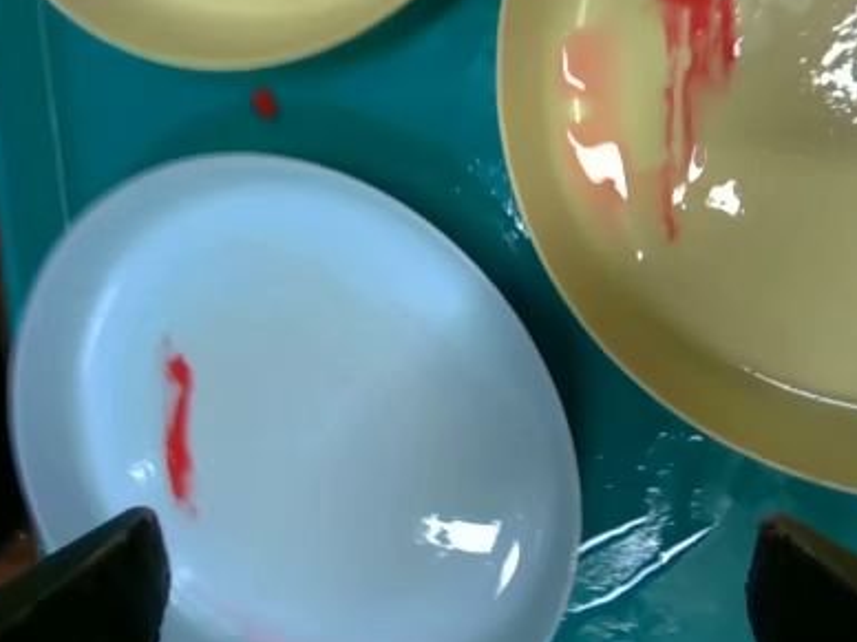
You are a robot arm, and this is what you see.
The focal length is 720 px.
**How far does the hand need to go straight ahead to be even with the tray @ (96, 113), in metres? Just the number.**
0.159

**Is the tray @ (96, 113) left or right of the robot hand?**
left

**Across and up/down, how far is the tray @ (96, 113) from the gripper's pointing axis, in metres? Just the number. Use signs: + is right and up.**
(-0.117, 0.027)

